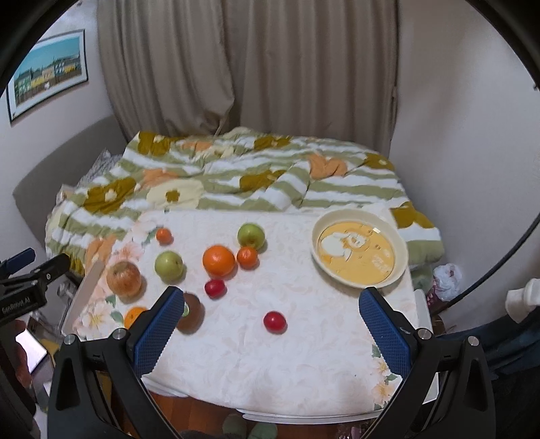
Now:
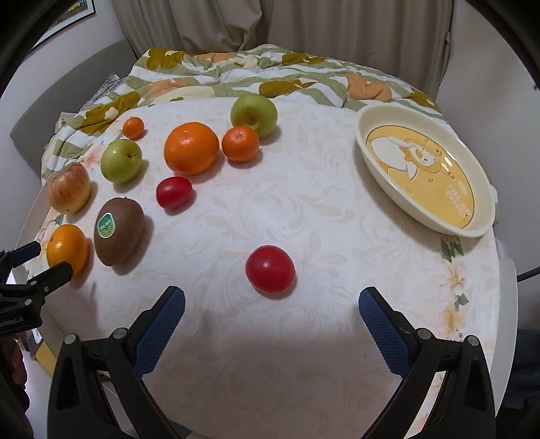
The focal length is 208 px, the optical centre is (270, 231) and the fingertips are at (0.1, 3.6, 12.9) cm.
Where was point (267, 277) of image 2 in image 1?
[273, 324]
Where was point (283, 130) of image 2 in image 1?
[268, 242]
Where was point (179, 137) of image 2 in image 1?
[212, 256]
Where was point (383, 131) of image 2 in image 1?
[329, 230]
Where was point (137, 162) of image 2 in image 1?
[181, 267]
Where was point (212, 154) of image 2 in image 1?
[232, 264]
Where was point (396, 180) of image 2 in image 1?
[336, 265]
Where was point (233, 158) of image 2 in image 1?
[244, 266]
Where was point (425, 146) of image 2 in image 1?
[359, 231]
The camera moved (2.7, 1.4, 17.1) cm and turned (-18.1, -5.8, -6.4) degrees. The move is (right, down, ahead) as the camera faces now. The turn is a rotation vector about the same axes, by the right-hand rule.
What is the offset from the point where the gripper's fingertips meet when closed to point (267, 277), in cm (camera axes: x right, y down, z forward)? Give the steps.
Match in image 1: (273, 324)
Lens distortion: too large to triangulate
Depth by eye: about 12.6 cm
Right of the camera = (x - centre x) * depth / focal length = (267 - 270) * 12.6 / 208 = -0.2 cm
Down from the camera = (y - centre y) * depth / focal length = (277 - 231) * 12.6 / 208 = 2.8 cm
Offset = (right, down, depth) - fingertips = (-0.2, 2.8, 12.6) - (0.1, 3.6, 12.9) = (-0.3, -0.8, -0.3) cm
Would closing now pinch that exact spot? yes
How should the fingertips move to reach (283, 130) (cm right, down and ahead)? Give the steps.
Match in image 1: (268, 242)
Lens distortion: too large to triangulate
Depth by eye: about 22.4 cm
Right of the camera: about 1.6 cm
Down from the camera: about -11.9 cm
Offset = (right, down, depth) - fingertips = (1.6, -11.9, 22.4) - (0.1, 3.6, 12.9) = (1.5, -15.5, 9.5) cm
Would closing now pinch that exact spot? no
